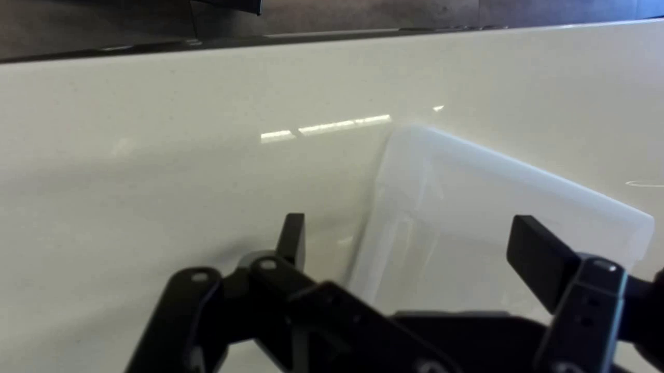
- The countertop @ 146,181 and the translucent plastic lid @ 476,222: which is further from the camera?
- the translucent plastic lid
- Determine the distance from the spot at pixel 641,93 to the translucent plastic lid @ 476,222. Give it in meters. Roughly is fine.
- approx. 0.18 m
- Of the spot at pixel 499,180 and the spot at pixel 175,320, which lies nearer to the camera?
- the spot at pixel 175,320
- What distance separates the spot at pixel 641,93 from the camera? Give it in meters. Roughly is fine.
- approx. 0.29 m
